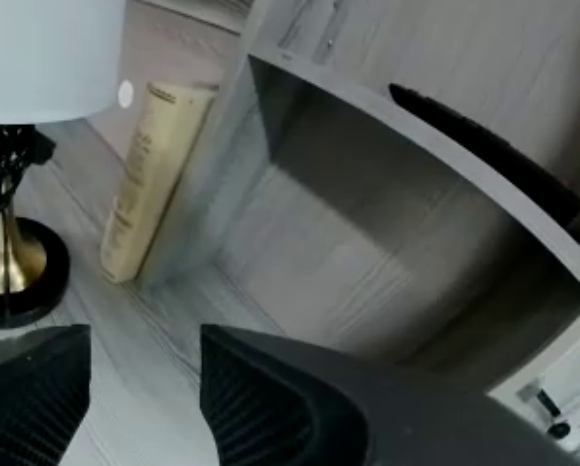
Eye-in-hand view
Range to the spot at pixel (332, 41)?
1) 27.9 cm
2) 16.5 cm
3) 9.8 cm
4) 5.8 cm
1

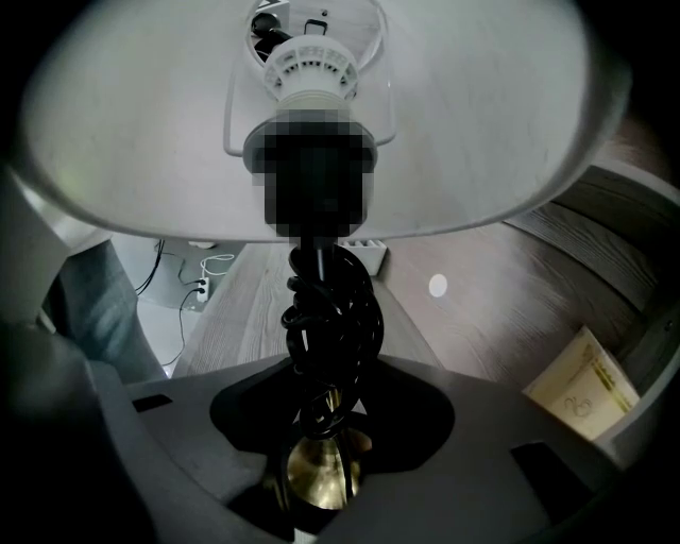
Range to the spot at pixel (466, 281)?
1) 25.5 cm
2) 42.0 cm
1

